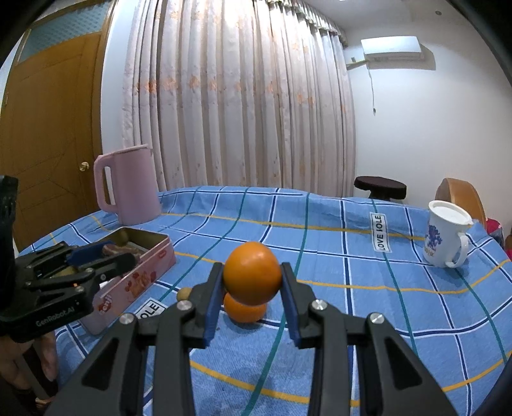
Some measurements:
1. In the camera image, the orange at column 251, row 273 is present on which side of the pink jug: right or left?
Right
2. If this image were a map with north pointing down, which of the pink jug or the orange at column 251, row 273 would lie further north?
The orange
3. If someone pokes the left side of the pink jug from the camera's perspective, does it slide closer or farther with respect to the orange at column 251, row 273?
Closer
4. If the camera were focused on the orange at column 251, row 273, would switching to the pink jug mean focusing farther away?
Yes
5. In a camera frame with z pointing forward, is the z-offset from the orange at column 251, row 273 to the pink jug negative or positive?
Positive
